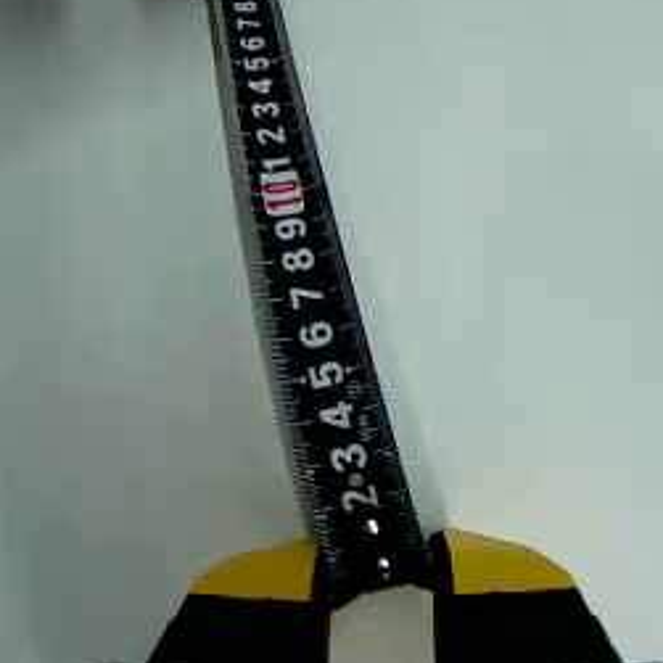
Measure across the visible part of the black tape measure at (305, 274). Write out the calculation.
Physical size ≈ 2.3 cm
Endpoints: (254, 288), (343, 264)
Apparent size = √((343 − 254)² + (288 − 264)²) = 92 px
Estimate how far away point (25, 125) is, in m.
0.174
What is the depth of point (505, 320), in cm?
14.5
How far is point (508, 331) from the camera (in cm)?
14.4
